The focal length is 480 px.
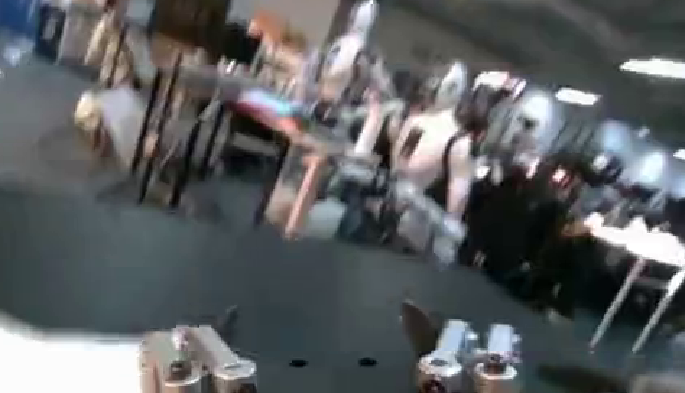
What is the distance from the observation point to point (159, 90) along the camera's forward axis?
334.0 centimetres

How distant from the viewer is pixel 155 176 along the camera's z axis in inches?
103.58

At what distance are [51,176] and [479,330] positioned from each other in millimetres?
2705

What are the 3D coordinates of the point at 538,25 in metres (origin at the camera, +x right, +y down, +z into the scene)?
(2.323, -2.046, 5.933)

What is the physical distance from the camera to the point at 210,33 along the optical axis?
221.9 centimetres

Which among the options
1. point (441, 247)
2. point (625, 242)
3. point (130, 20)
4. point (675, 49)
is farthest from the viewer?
point (675, 49)

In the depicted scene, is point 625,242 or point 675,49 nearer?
point 625,242

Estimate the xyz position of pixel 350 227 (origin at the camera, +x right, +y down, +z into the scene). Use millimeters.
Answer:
(49, 227, 3488)

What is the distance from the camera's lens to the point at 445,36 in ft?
19.99

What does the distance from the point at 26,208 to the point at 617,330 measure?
4521mm

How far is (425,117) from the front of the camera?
7.090 ft

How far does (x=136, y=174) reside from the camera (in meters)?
3.17

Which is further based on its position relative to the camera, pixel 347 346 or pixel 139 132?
pixel 139 132

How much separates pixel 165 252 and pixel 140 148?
311.0cm

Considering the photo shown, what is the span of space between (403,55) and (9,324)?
20.340 feet

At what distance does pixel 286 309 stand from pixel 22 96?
4.29 meters

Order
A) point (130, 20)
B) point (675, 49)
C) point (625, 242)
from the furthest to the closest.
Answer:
1. point (675, 49)
2. point (625, 242)
3. point (130, 20)

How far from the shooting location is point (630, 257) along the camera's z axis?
397.8cm

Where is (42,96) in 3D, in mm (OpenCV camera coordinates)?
(-2633, -882, 3959)

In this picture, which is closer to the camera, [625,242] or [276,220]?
[276,220]

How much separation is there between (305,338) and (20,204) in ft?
1.07

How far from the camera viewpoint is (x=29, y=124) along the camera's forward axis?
10.476 feet

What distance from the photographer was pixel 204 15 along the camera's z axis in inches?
86.49
